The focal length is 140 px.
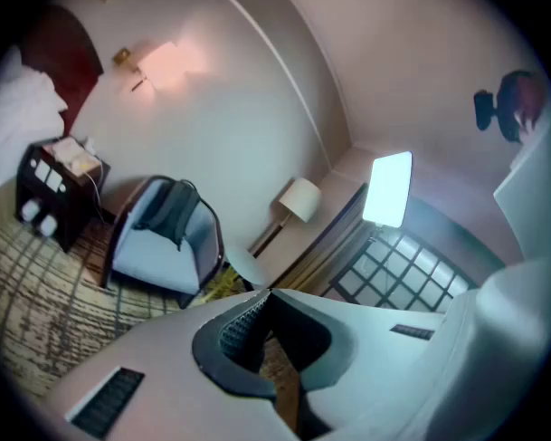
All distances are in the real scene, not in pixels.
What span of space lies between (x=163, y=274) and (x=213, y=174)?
944 mm

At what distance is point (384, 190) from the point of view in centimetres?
98.8

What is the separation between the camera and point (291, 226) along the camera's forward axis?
1965 mm

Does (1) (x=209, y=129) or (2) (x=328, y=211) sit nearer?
(1) (x=209, y=129)

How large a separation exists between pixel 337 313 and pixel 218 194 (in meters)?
1.414

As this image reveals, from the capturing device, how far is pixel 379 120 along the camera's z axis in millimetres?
1193

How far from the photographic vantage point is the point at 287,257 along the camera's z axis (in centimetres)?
187.8

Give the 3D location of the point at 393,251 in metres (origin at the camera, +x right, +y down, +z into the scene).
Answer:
(1.392, 0.363, 1.330)

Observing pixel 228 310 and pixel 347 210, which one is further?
pixel 347 210

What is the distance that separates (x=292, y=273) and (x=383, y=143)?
2.123 m

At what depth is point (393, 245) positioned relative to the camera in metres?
1.344

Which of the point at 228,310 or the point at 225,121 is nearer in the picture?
the point at 228,310

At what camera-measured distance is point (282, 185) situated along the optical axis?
1.630m

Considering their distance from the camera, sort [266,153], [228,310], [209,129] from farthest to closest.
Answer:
[266,153]
[209,129]
[228,310]

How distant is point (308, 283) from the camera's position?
170.1cm

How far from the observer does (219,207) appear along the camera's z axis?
1376 millimetres

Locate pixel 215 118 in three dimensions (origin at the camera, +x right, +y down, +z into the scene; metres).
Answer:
(-0.495, -0.869, 0.935)

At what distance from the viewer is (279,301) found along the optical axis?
3.57 inches

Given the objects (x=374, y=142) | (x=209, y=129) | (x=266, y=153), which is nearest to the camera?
(x=209, y=129)

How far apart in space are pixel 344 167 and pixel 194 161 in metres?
1.915

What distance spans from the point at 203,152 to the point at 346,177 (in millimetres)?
1787

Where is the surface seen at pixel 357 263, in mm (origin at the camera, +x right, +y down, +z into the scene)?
(1015, 522, 1516)

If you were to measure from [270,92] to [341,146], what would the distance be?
129.7 centimetres
